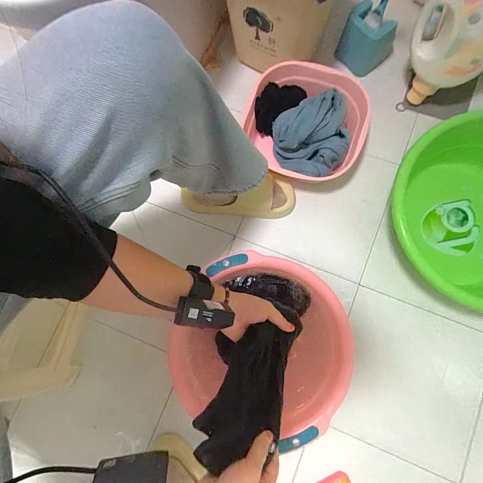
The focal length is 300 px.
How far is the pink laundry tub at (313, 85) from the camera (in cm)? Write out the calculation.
Edges: (239, 121), (370, 121)
Real size ≈ 29.6 cm
Apparent size = 370 - 239 = 131 px
Distance = focal length * real size / apparent size = 300 * 29.6 / 131 = 67.8 cm
